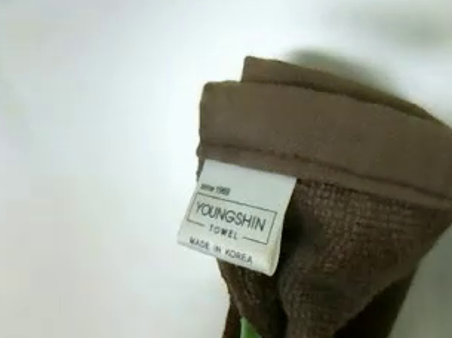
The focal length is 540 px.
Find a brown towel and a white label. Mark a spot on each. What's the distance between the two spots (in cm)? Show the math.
Brown towel: at (387, 175), depth ≈ 11.0 cm
White label: at (231, 223), depth ≈ 11.8 cm
Difference in the image plane ≈ 3.4 cm
Depth difference = 11.8 - 11.0 = 0.8 cm
Total distance = sqrt(difference in the image plane^2 + depth difference^2) = sqrt(3.4^2 + 0.8^2) = 3.5 cm
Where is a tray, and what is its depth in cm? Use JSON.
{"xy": [15, 67], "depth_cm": 19.3}
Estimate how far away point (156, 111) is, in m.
0.185
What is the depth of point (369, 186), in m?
0.111
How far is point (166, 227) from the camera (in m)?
0.194
